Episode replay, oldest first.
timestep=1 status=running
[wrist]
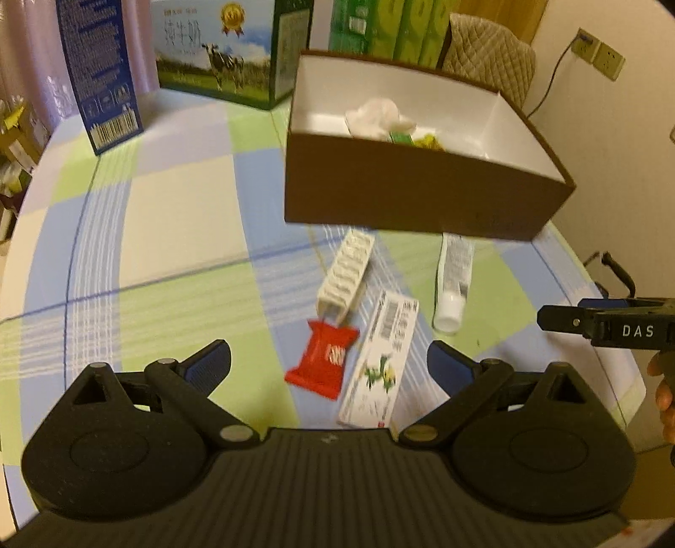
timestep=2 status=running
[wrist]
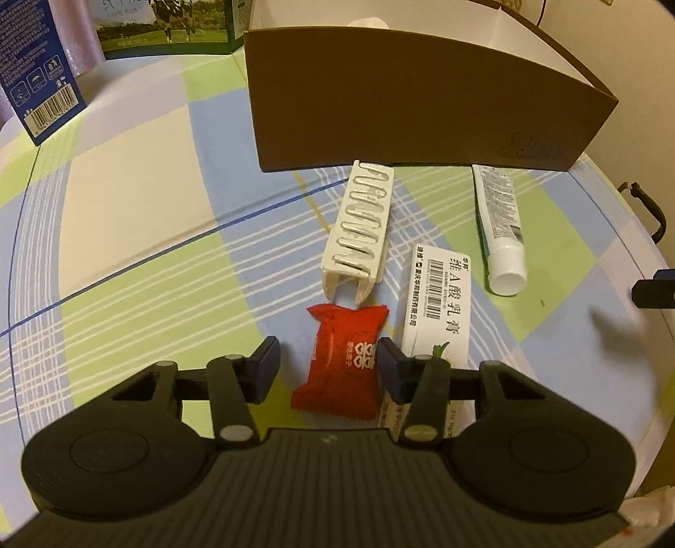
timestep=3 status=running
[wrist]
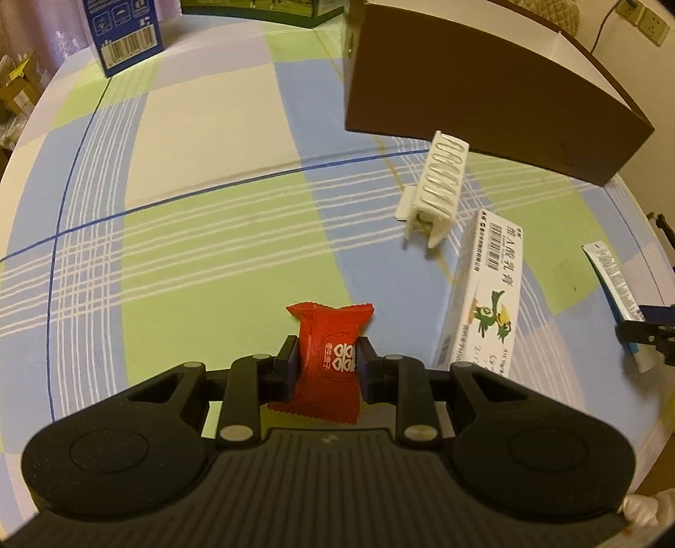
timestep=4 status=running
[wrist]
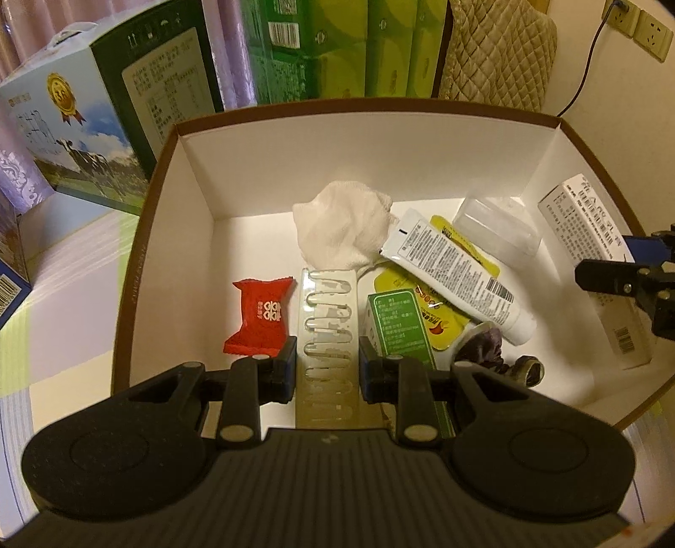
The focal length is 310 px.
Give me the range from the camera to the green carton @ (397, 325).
Looks like 7.1in.
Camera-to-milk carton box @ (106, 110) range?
I'd estimate 6.7in.
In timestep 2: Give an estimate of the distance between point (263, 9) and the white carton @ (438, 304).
About 15.0in, straight-line.
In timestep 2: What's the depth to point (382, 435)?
Depth: 2.4in.
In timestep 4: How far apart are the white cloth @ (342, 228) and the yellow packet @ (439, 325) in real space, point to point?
4.2in
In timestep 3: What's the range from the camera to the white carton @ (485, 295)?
The depth is 6.9in.
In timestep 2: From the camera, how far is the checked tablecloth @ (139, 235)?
It's roughly 8.4in from the lens.
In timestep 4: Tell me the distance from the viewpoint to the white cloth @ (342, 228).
Close to 9.8in.
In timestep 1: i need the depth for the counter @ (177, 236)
It's about 12.8in away.
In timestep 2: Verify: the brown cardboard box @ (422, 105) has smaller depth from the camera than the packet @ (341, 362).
No
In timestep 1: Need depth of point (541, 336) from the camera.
The depth is 12.5in.
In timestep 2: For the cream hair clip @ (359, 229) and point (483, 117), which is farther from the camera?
That's point (483, 117).
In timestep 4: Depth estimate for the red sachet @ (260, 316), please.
Its depth is about 9.0in.
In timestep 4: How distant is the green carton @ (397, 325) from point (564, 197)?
The distance is about 5.0in.
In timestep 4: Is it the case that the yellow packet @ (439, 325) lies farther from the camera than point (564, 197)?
Yes
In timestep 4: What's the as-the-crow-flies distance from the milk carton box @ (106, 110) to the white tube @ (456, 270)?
About 11.7in, straight-line.
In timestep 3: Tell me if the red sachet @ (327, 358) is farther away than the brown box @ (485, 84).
No
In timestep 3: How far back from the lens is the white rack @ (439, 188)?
It's about 7.4in away.
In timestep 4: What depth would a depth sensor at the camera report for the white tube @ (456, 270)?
Close to 8.9in.
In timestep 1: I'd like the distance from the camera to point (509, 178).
About 11.4in from the camera.
